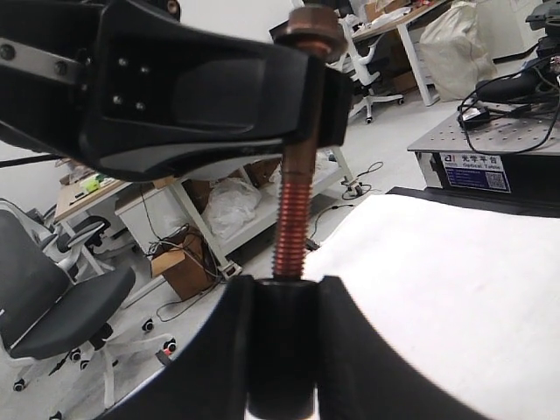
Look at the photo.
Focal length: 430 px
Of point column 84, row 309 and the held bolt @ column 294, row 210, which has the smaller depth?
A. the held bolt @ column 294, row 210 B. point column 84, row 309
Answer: A
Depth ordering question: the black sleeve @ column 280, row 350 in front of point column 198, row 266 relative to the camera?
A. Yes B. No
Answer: A
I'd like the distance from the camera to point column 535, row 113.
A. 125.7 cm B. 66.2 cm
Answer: B
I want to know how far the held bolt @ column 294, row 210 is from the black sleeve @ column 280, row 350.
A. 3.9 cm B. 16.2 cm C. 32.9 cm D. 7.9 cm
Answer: A
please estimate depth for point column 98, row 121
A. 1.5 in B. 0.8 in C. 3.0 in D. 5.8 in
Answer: D
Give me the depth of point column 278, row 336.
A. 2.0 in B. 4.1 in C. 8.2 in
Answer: B
